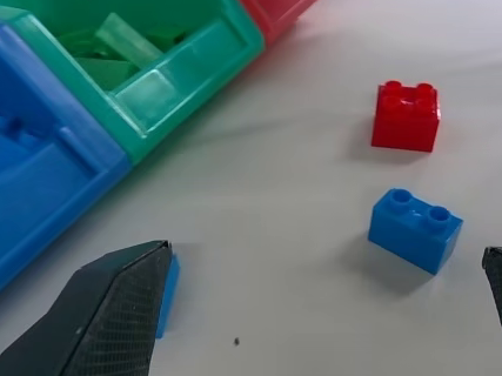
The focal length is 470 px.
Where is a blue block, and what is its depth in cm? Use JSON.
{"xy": [420, 232], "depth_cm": 18.3}
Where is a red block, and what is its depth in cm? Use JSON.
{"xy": [407, 116], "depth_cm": 23.5}
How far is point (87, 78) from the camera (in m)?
0.19
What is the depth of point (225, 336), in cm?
16.8
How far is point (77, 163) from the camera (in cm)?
18.2
